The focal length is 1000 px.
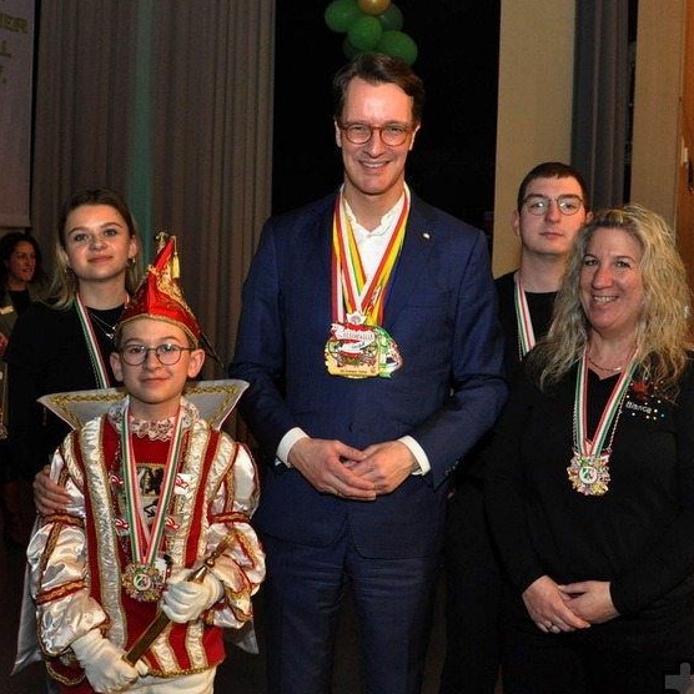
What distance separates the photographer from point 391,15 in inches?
254

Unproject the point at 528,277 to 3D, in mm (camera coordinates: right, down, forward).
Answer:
(491, -187, 2708)

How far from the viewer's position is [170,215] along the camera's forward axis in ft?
23.9

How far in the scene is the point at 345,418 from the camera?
212 centimetres

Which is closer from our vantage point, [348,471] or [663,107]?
[348,471]

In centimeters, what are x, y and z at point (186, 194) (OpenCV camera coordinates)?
(-118, -112, 736)

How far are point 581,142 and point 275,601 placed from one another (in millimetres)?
4134

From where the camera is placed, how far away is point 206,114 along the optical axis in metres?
7.25

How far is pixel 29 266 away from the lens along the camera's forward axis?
5.55 m

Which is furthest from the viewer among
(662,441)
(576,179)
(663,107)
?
(663,107)

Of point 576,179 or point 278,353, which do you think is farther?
point 576,179

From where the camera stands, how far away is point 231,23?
7.20m

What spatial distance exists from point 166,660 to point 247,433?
216 inches

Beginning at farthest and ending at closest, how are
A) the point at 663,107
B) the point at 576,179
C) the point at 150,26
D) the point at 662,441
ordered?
the point at 150,26 > the point at 663,107 > the point at 576,179 > the point at 662,441

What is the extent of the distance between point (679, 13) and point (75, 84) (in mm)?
4164

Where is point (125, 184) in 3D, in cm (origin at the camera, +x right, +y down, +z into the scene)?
(-163, -120, 736)

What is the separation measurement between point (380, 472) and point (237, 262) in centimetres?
544

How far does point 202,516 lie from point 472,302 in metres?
0.75

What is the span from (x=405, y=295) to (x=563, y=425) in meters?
0.43

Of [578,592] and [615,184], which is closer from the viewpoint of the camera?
[578,592]

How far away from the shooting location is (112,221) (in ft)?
8.42

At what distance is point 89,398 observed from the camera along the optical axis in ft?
7.51

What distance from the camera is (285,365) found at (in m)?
2.28
